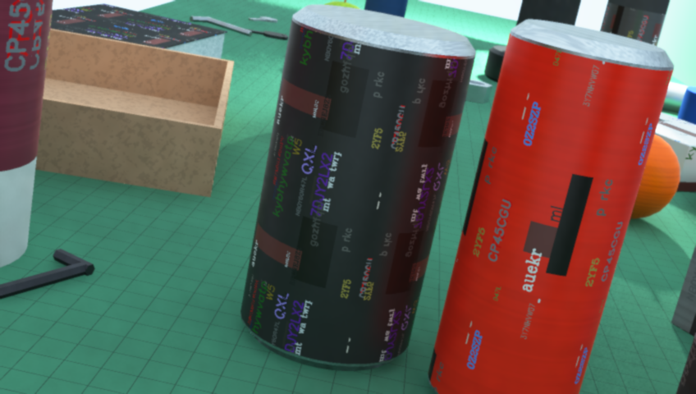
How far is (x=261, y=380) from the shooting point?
33.1cm

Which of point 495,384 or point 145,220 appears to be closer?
point 495,384

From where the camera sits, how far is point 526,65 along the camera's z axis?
0.301 m

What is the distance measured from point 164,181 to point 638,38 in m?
0.629

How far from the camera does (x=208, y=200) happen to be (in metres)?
0.504

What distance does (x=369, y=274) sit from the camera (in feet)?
1.099

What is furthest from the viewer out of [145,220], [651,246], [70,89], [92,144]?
[70,89]

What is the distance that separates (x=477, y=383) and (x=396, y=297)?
43 millimetres

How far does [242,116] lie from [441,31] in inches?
14.51

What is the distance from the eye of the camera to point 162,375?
0.322 metres

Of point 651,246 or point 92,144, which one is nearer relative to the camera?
point 92,144

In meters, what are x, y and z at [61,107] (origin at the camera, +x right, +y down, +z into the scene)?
(-0.144, -0.045, 0.489)

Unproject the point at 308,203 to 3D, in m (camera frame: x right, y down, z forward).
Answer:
(-0.014, 0.002, 0.330)

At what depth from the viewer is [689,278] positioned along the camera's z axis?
17.84 inches

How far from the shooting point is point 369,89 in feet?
1.034

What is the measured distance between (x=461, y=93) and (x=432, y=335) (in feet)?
0.365

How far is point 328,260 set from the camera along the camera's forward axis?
0.333m

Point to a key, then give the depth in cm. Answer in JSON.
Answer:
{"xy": [271, 34], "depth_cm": 109.6}
